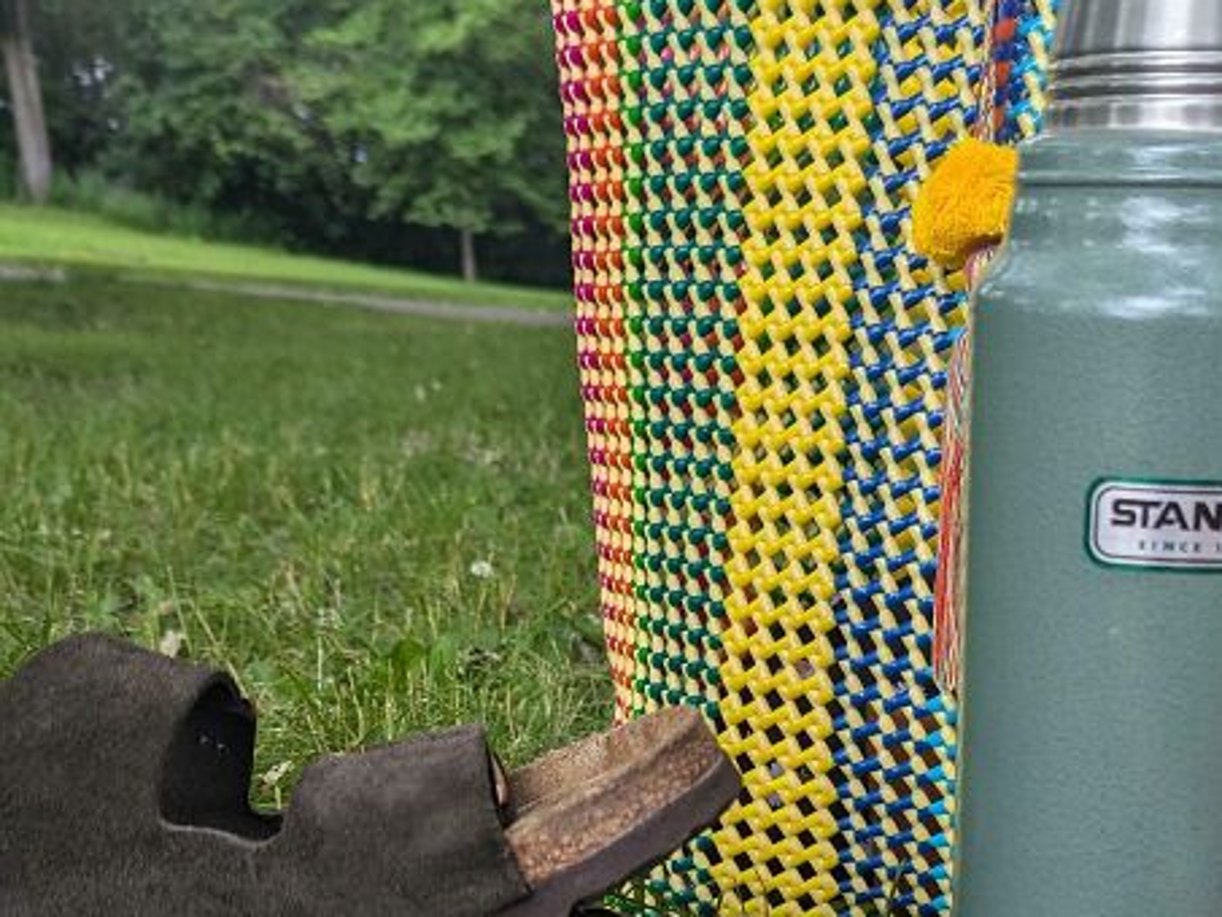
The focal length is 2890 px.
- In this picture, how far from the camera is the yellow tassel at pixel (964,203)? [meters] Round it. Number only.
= 0.74
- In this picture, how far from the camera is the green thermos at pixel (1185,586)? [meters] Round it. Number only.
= 0.69
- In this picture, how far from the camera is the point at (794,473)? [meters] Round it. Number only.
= 0.86
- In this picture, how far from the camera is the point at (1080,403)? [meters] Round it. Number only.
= 0.69
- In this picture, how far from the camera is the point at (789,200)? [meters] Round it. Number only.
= 0.84
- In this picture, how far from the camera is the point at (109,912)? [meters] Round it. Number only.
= 0.76
